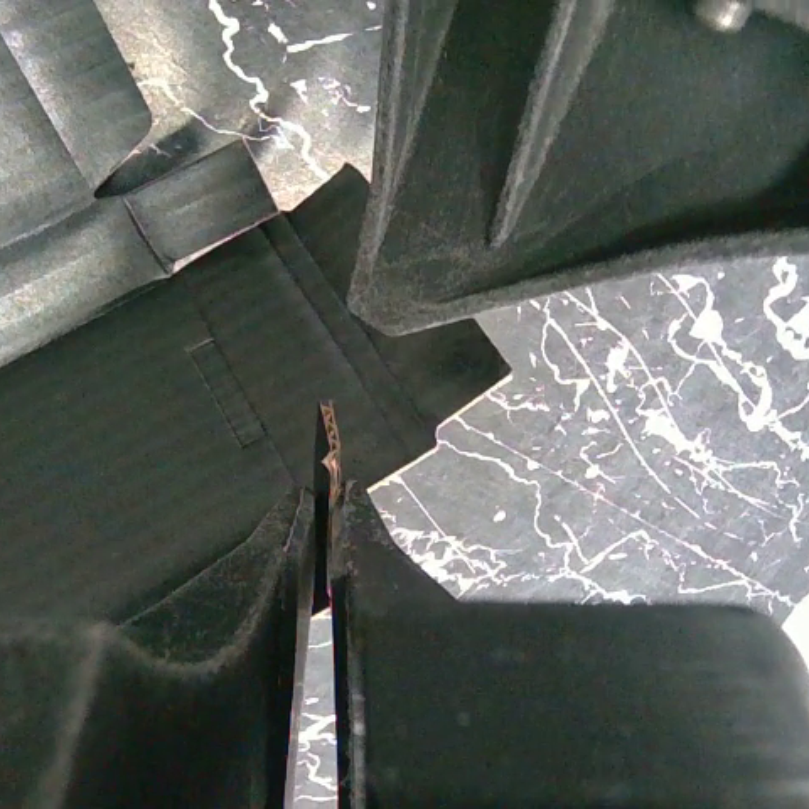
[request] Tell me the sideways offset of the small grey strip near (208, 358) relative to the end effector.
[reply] Left 1.1 in
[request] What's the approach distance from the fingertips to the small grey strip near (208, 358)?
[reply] 1.7 in
